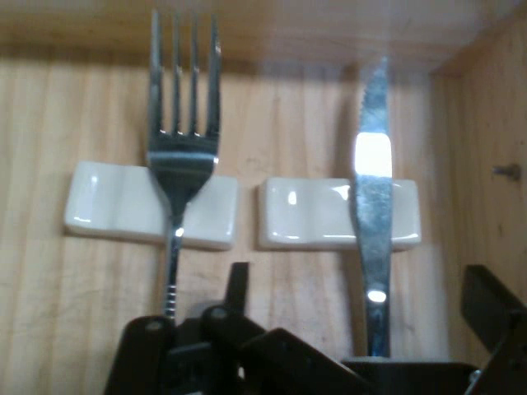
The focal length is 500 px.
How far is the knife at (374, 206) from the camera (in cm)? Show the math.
Real span ≈ 1.9 cm
Endpoints: (352, 206), (391, 206)
Apparent span = 391 − 352 = 39 px
Distance from the camera = focal length × real span ÷ apparent span = 500 × 1.9 ÷ 39 = 24.4 cm
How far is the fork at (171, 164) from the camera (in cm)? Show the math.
Real span ≈ 2.9 cm
Endpoints: (148, 164), (214, 166)
Apparent span = √((214 − 148)² + (166 − 164)²) = 66 px
Distance from the camera = focal length × real span ÷ apparent span = 500 × 2.9 ÷ 66 = 22.0 cm
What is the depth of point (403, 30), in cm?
23.4
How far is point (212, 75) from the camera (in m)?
0.231
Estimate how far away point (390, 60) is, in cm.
26.1
